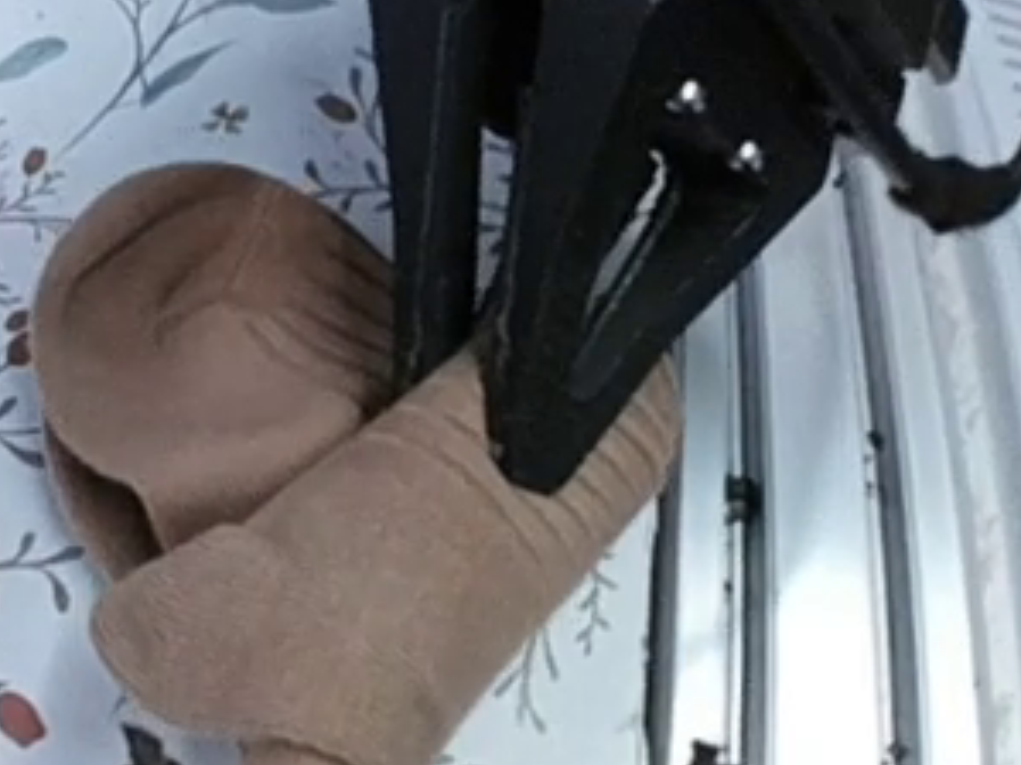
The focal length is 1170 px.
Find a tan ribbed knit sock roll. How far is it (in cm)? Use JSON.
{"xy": [210, 315], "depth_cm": 20.6}
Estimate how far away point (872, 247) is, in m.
0.255
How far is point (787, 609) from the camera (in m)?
0.195
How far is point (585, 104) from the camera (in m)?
0.163
